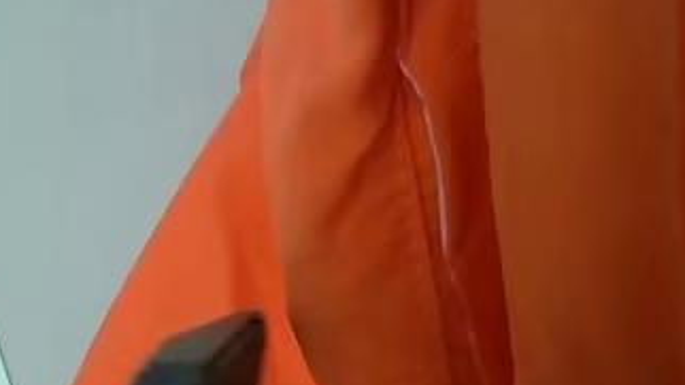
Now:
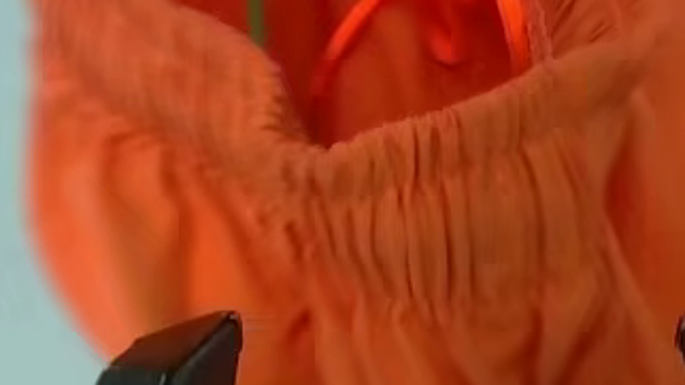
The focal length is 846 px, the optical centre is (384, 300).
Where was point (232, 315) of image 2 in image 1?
on the gripper
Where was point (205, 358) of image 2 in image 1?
on the gripper
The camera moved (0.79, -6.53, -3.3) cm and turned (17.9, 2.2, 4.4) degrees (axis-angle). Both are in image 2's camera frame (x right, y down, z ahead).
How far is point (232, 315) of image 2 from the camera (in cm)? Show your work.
Match in image 1: it moves with the camera, so can't triangulate
Estimated depth ≈ 9.7 cm
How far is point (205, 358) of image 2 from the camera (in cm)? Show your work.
Match in image 1: it moves with the camera, so can't triangulate
Estimated depth ≈ 8.4 cm
